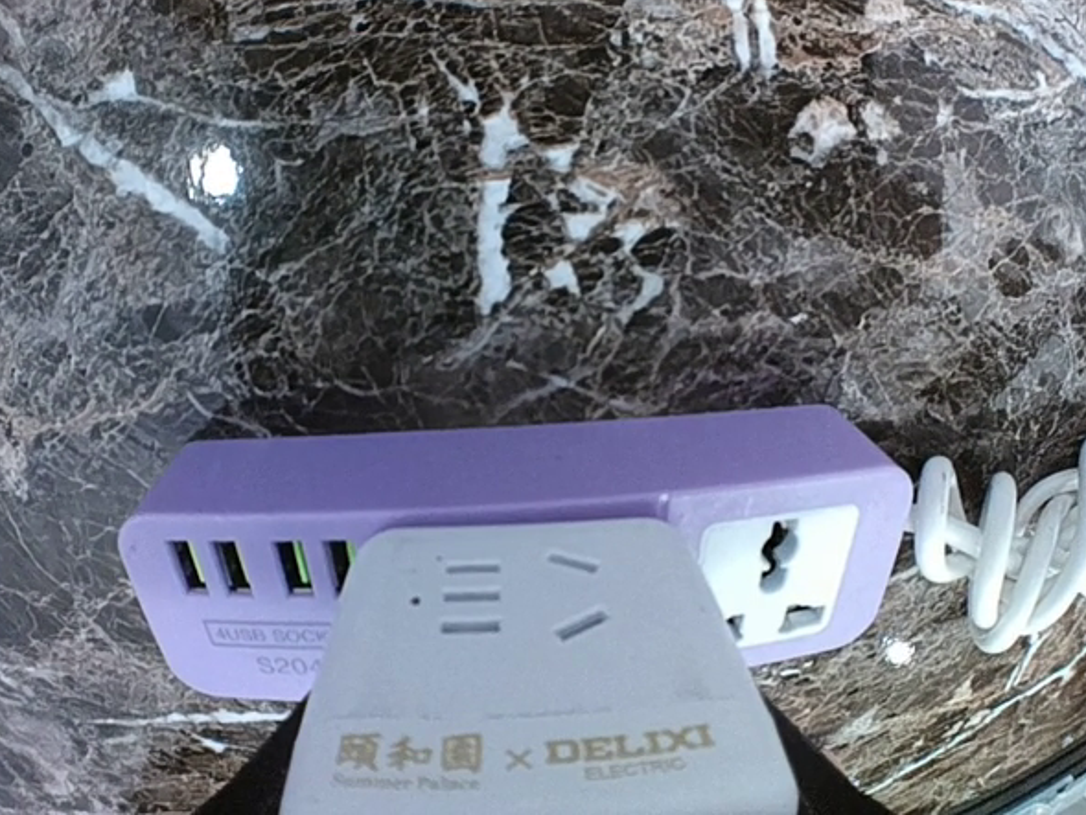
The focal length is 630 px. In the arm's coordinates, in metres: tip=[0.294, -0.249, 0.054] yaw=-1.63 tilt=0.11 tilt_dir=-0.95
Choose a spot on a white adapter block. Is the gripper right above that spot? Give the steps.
White adapter block: pixel (534, 687)
Going straight down, the gripper lands at: (520, 536)
Gap right in the picture ≈ -0.002 m
Gap up in the picture ≈ 0.023 m (measured in the arm's xy plane; from this camera angle, the point appears below the landing spot)
Picture right, in the arm's axes = (cos(yaw), sin(yaw)) = (cos(-1.63), sin(-1.63)) = (-0.059, -0.998)
Picture up, in the arm's axes = (-sin(yaw), cos(yaw)) = (0.998, -0.059)
Move = gap right × picture right + gap up × picture up = -0.002 × (-0.059, -0.998) + 0.023 × (0.998, -0.059) = (0.023, 0.001) m
Goal = tip + move = (0.294, -0.249) + (0.023, 0.001) = (0.317, -0.248) m
Distance to move = √(0.023² + 0.001²) = 0.023 m
Lined up (within 0.02 m)? 0.023 ≥ 0.02, so no
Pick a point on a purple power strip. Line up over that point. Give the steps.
Purple power strip: pixel (507, 484)
Going straight down, the gripper lands at: (520, 536)
Gap right in the picture ≈ -0.003 m
Gap up in the picture ≈ 0.028 m
Picture right, in the arm's axes = (cos(yaw), sin(yaw)) = (cos(-1.63), sin(-1.63)) = (-0.059, -0.998)
Picture up, in the arm's axes = (-sin(yaw), cos(yaw)) = (0.998, -0.059)
Move = gap right × picture right + gap up × picture up = -0.003 × (-0.059, -0.998) + 0.028 × (0.998, -0.059) = (0.028, 0.001) m
Goal = tip + move = (0.294, -0.249) + (0.028, 0.001) = (0.322, -0.248) m
Distance to move = √(0.028² + 0.001²) = 0.028 m
Lined up to begin with (within 0.02 m)? 0.028 ≥ 0.02, so no
